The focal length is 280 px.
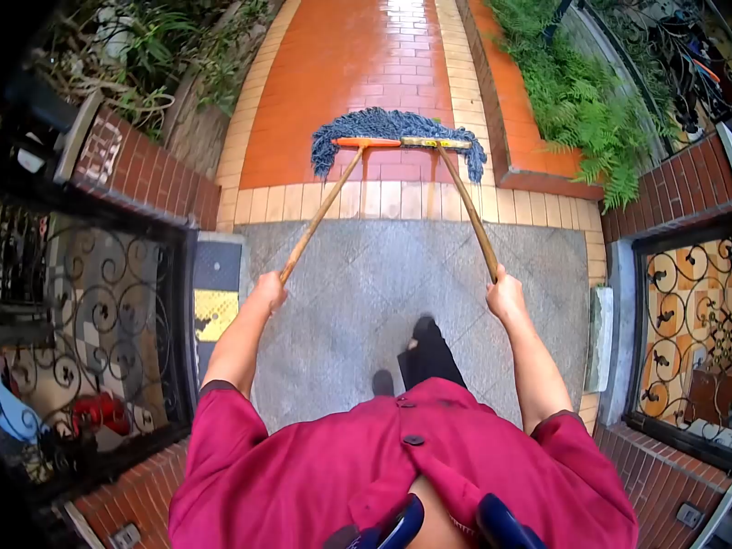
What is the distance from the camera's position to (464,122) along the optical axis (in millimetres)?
1363

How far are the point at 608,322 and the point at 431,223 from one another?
1.148 m

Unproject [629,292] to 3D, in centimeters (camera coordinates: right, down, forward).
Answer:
(147.3, 9.4, 106.3)

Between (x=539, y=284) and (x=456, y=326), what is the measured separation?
0.493 metres

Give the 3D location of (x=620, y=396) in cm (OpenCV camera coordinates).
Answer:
(142.9, 69.9, 98.7)

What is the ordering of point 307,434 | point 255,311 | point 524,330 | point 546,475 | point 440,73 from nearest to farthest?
point 546,475 → point 307,434 → point 524,330 → point 255,311 → point 440,73

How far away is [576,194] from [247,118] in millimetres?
2022

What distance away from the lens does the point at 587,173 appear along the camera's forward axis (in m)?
0.957

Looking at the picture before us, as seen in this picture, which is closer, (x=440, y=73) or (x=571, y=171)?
(x=571, y=171)

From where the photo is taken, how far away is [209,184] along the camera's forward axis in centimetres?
135.5

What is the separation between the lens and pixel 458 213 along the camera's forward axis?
1.322 metres

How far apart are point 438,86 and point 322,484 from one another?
1.864 metres

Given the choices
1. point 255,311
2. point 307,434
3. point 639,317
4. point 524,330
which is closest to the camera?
point 307,434

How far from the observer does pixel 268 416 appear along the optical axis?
1.322 m

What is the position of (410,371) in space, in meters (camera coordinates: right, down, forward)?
(0.135, 0.304, 0.840)

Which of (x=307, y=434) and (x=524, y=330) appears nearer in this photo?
(x=307, y=434)

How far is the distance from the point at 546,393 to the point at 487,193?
1205mm

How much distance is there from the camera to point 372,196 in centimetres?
138.3

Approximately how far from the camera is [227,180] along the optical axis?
145.2cm

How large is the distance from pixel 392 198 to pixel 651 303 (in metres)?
1.709

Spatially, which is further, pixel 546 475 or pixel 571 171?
pixel 571 171

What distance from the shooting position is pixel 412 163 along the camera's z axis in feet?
4.458

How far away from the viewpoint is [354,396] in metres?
1.292
